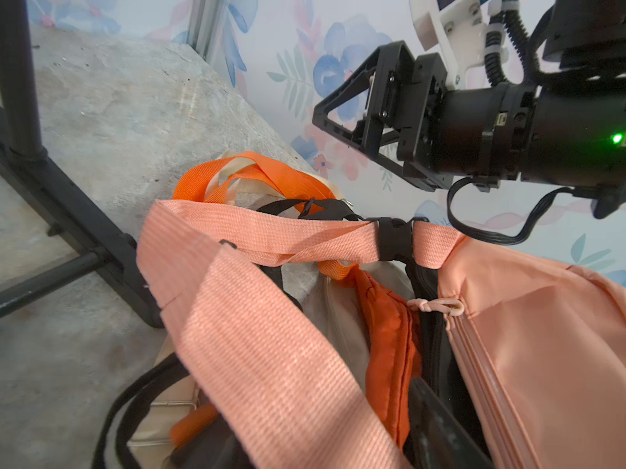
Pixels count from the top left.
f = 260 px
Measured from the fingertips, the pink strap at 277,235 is 182 millimeters away.
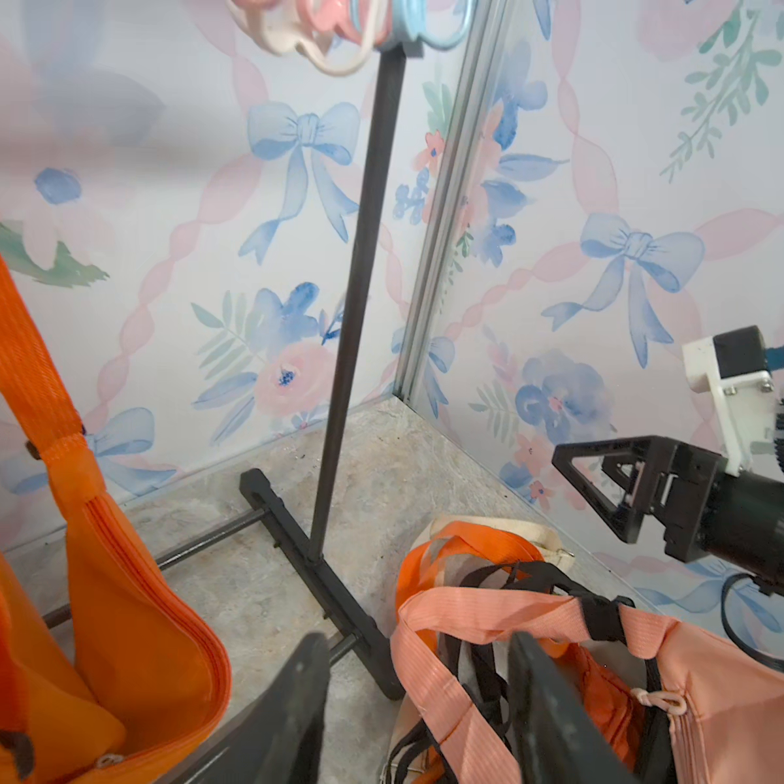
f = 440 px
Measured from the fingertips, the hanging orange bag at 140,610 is 291 millimeters away.
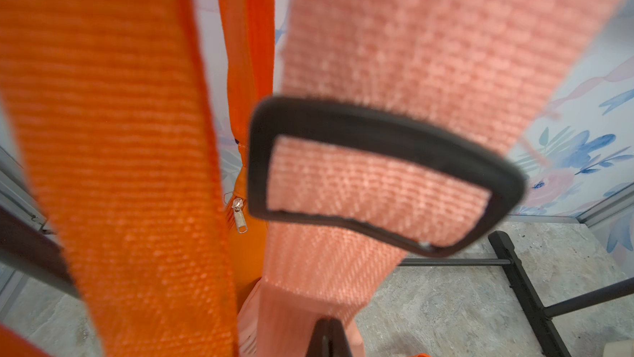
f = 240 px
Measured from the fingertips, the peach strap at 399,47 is 92 millimeters away.
